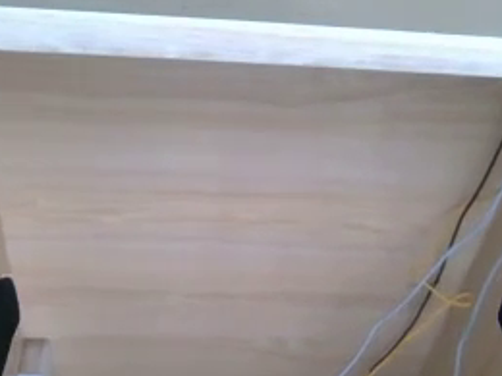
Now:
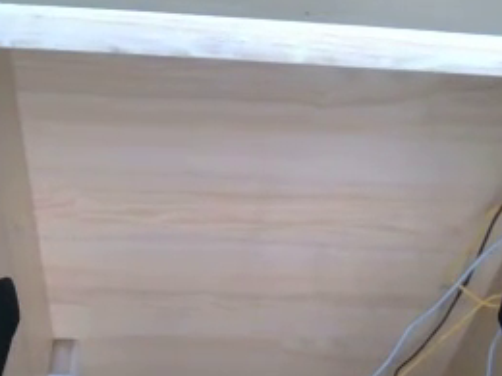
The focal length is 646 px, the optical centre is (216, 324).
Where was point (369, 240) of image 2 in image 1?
[336, 239]
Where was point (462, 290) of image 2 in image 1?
[430, 288]
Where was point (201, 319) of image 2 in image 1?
[171, 318]
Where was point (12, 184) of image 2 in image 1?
out of view
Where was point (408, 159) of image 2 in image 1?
[371, 157]
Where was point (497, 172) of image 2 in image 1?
[461, 171]
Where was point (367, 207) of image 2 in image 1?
[333, 206]
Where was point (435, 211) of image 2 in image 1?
[401, 210]
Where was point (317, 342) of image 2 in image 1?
[289, 341]
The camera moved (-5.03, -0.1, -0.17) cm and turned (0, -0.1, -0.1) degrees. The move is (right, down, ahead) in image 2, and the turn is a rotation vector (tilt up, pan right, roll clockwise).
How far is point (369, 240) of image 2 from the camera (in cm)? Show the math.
Match in image 1: (336, 239)
Lens distortion: small
With the camera's turn undone = (336, 239) rotated by (0, 0.1, 0.1) degrees = (337, 239)
Disparity in x = 337 - 369 = -32 px
Pixels from centre = 337 - 216 = 121 px
Depth = (focal length × move right - pixels from centre × move ahead) / disparity = (646 × (-5.03) - 121 × (-0.17)) / (-32) = (-3249.38 - (-20.57)) / (-32) = -3228.81 / (-32) = 100.9 cm
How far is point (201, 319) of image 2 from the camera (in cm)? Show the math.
Match in image 1: (171, 318)
Lens distortion: small
With the camera's turn undone = (171, 318) rotated by (0, 0.1, 0.1) degrees = (172, 318)
Disparity in x = 172 - 201 = -29 px
Pixels from centre = 172 - 216 = -44 px
Depth = (focal length × move right - pixels from centre × move ahead) / disparity = (646 × (-5.03) - (-44) × (-0.17)) / (-29) = (-3249.38 - 7.48) / (-29) = -3256.86 / (-29) = 112.3 cm
